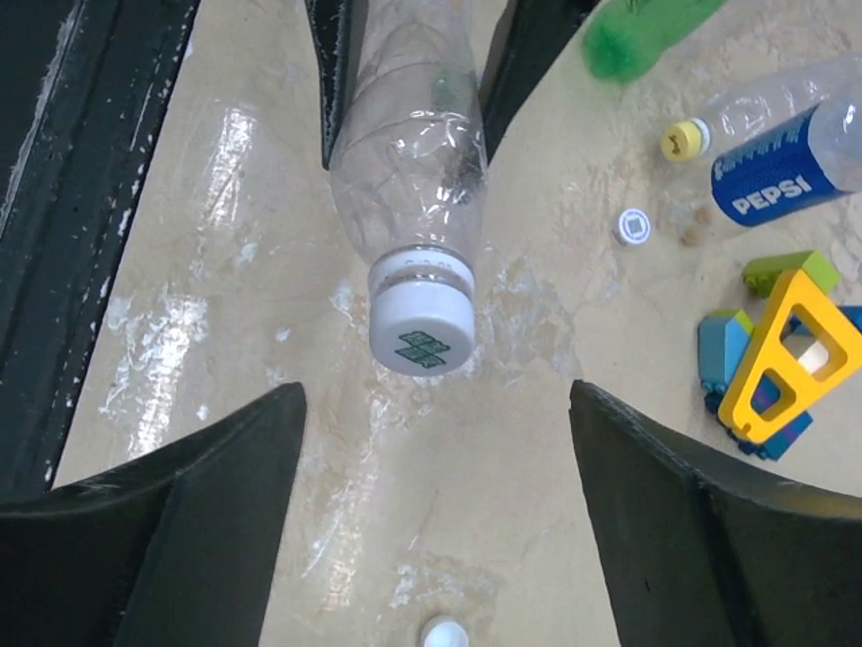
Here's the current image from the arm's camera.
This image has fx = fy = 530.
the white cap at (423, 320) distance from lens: 5.5 inches.
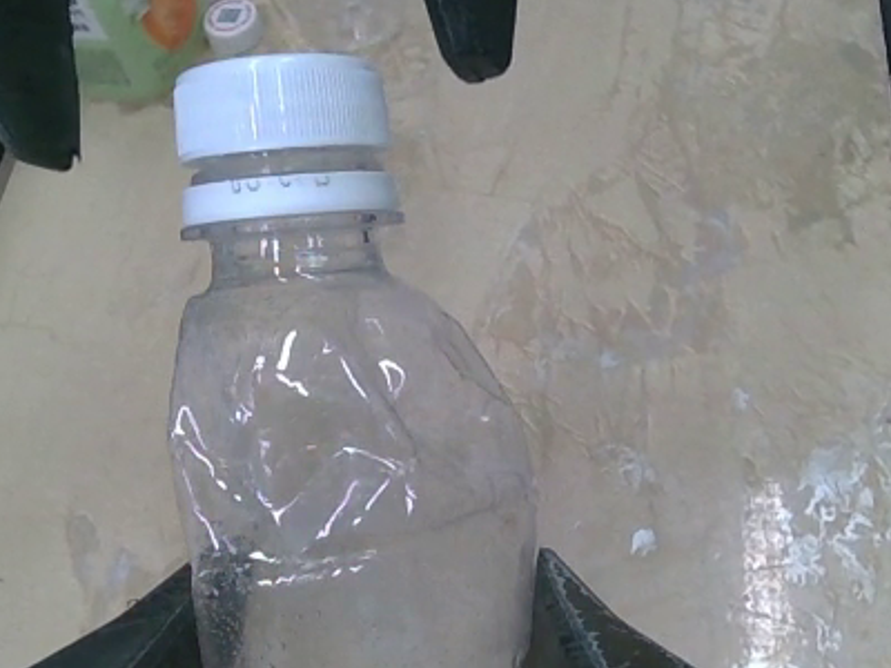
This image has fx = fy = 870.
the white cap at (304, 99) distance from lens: 4.4 inches.
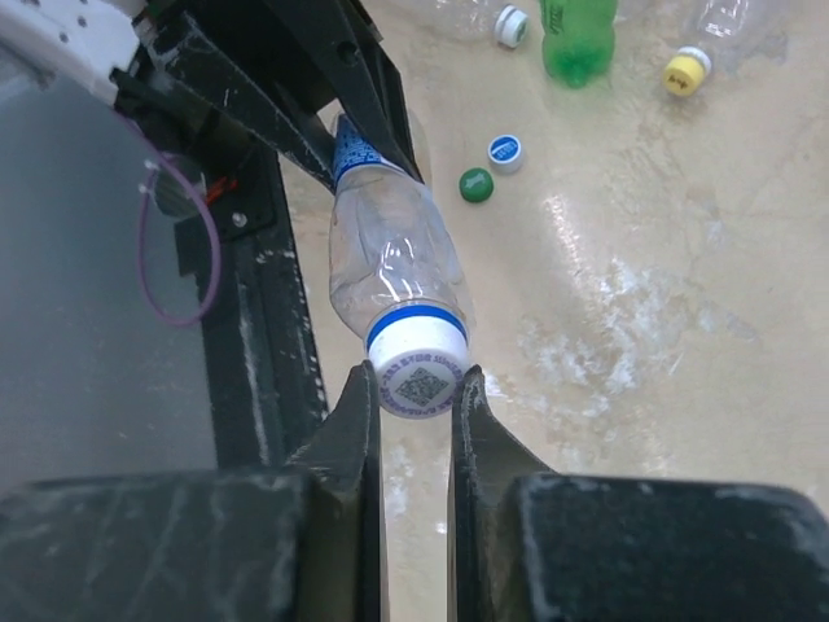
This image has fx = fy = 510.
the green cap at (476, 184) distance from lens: 17.5 inches.
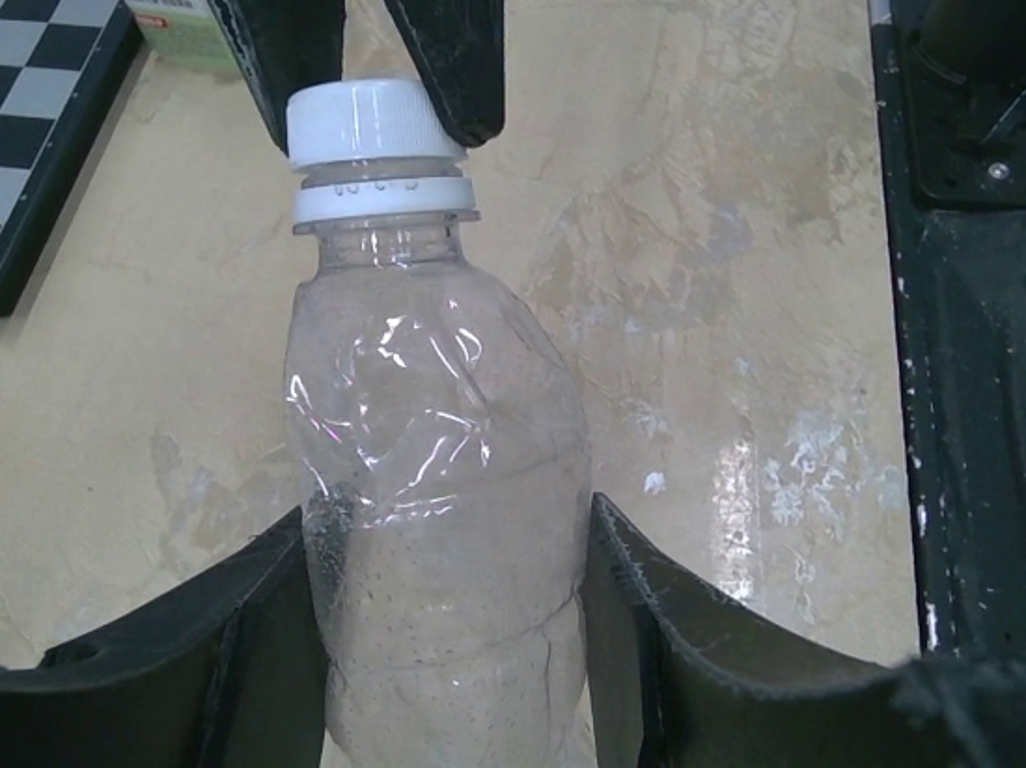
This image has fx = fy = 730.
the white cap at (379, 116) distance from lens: 4.4 inches.
